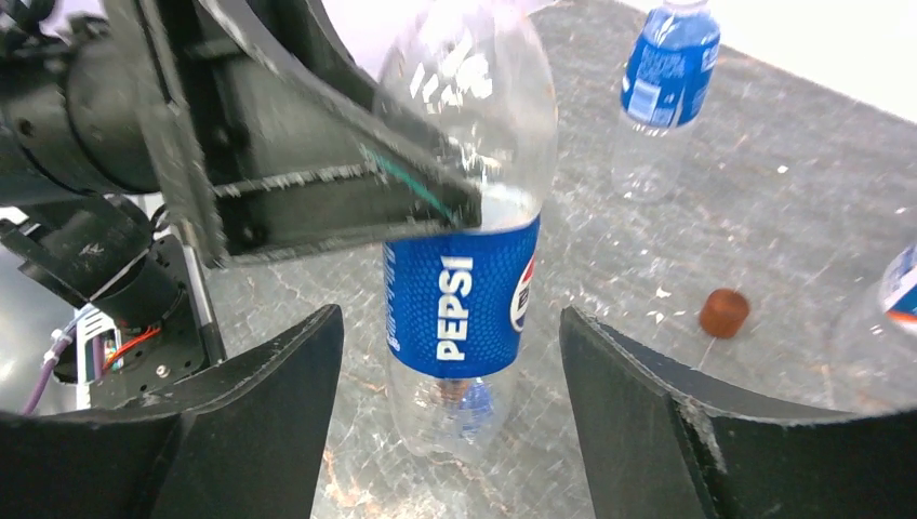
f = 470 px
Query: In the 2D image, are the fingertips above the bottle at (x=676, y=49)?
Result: no
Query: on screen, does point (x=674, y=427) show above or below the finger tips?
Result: below
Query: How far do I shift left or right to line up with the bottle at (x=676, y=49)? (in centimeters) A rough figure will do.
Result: 16 cm right
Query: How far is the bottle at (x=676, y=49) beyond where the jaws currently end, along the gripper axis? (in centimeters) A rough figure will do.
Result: around 25 cm
